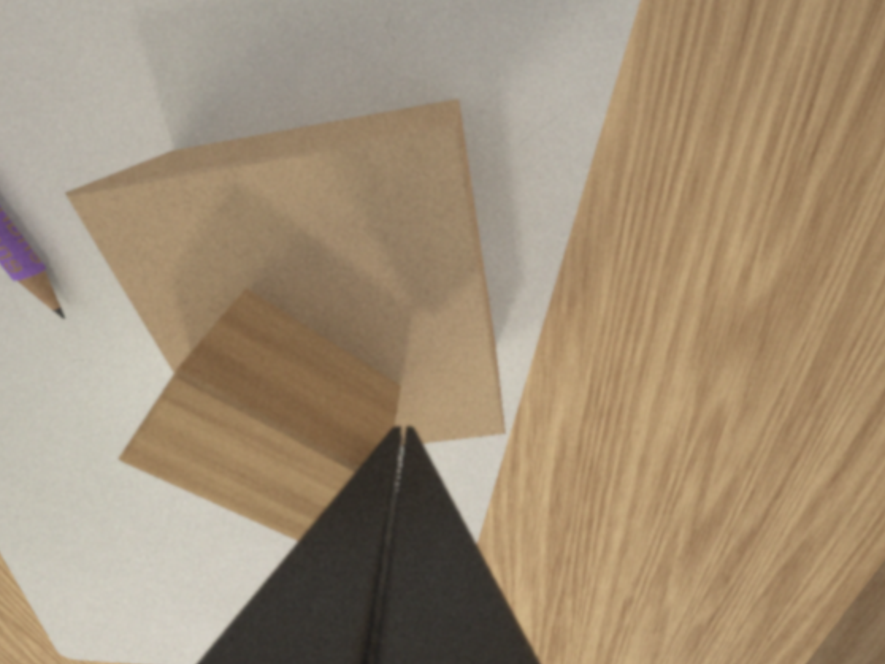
Input: I need to know whether the block near (265, 419) is less than 0.01 meters from the hand's fingertips.
A. Yes
B. No
Output: B
Input: Left/right offset of the pen near (0, 233) with respect to the end effector?
A. 0.13 meters right
B. 0.13 meters left
Output: B
Input: So is the box near (321, 251) left of the fingers, or right of them?
A. right
B. left
Output: B
Input: How much space is there between your fingertips and the spot at (603, 495)?
A. 0.22 meters
B. 0.11 meters
C. 0.07 meters
D. 0.15 meters
Output: D
Input: Am I closer to the spot at (782, 165) or to the spot at (325, 312)?
A. the spot at (782, 165)
B. the spot at (325, 312)
Output: B
